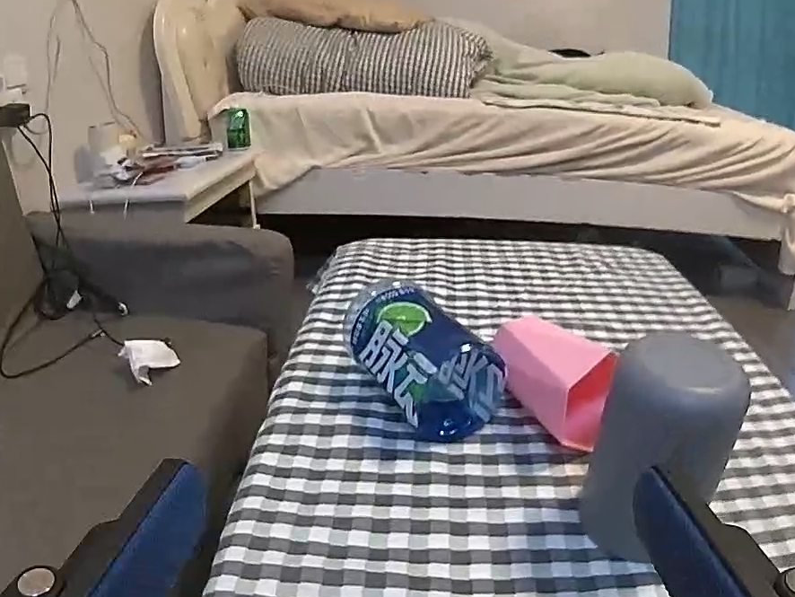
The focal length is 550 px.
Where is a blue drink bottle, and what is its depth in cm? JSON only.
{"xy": [425, 362], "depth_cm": 31.3}
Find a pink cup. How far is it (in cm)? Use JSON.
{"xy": [554, 379], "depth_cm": 31.4}
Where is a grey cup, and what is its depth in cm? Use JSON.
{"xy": [670, 425], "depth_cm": 21.5}
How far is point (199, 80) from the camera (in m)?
1.535
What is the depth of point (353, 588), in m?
0.238
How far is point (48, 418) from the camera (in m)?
0.639
